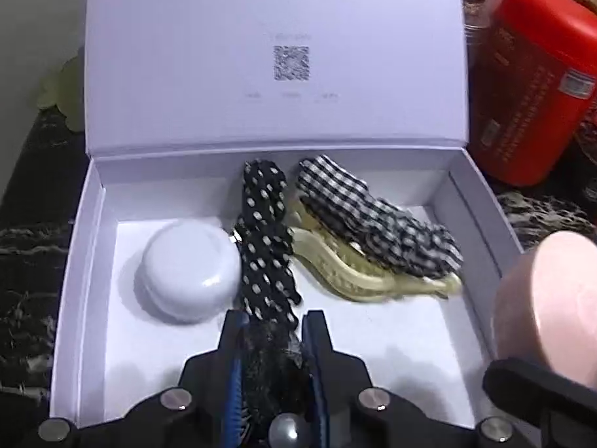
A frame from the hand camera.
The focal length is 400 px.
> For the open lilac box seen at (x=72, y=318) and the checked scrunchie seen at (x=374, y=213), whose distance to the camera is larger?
The checked scrunchie.
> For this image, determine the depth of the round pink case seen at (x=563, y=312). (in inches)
About 3.2 inches.
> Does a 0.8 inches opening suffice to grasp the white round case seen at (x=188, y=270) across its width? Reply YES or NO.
NO.
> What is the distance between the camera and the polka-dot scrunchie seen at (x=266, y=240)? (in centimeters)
About 19.7 centimeters.
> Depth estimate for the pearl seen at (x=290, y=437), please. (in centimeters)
About 8.2 centimeters.
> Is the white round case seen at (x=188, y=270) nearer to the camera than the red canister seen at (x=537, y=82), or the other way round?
The white round case.
